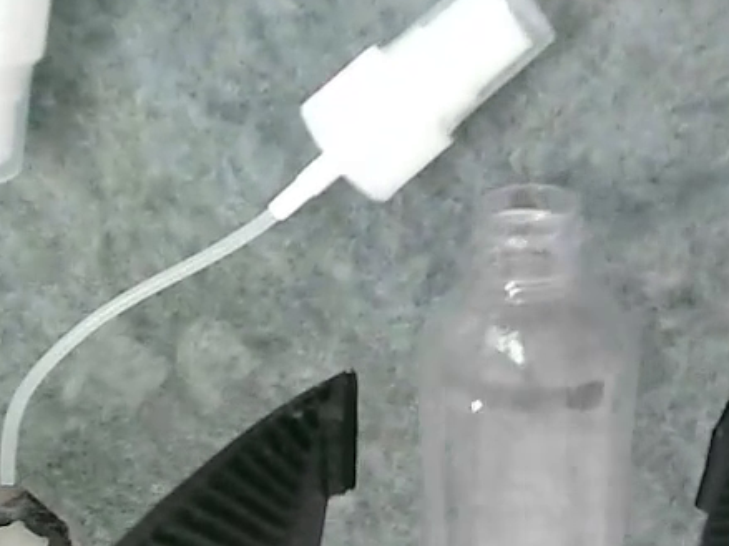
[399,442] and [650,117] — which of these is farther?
[399,442]

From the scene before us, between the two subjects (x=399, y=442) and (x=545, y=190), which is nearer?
(x=545, y=190)

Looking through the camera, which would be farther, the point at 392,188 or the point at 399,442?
the point at 399,442

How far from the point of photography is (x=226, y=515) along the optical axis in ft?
0.325

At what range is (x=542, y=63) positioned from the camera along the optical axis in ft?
0.467

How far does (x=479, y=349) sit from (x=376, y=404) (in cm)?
2.9

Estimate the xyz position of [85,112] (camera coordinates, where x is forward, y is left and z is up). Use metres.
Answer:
(0.155, 0.055, 0.032)

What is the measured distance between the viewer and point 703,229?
5.91 inches

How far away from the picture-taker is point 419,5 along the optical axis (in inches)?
5.54

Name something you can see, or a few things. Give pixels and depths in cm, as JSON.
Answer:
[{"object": "uncapped bottle", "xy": [525, 448], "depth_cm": 16.8}]

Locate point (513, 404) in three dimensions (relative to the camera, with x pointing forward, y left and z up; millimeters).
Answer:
(163, -33, -29)

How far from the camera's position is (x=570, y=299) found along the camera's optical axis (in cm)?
15.6

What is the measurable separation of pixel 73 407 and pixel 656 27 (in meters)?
0.152

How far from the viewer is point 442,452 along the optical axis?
6.86 inches

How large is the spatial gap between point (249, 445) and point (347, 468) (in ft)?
0.065

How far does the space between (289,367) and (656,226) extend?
86 mm

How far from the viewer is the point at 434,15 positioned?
0.441 feet

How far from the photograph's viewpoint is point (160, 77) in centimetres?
15.1
